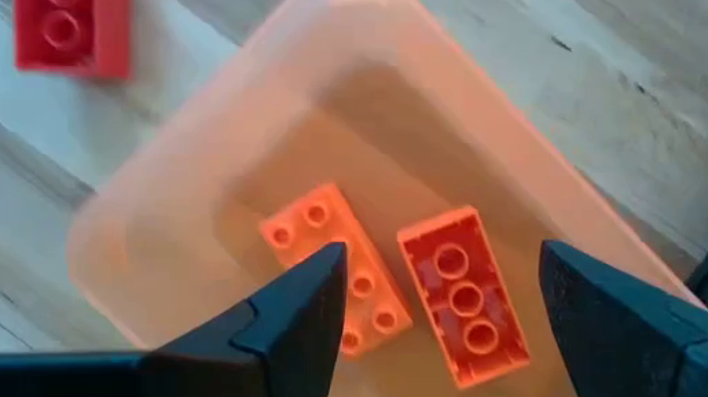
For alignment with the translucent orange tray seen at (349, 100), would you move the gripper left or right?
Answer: Left
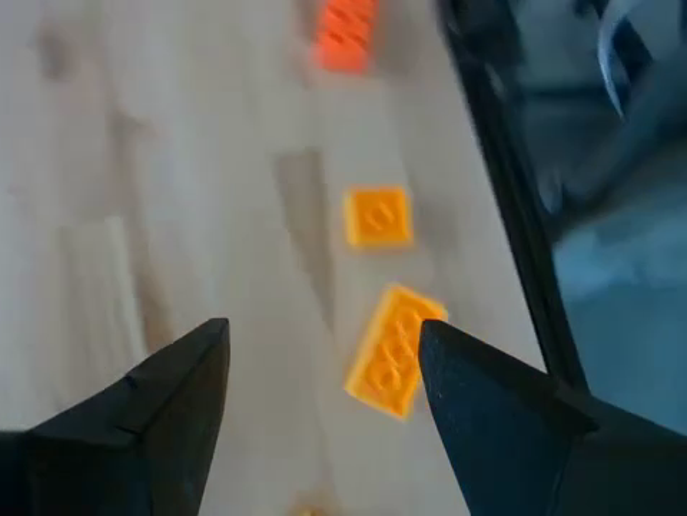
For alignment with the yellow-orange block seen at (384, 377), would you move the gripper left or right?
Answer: Right
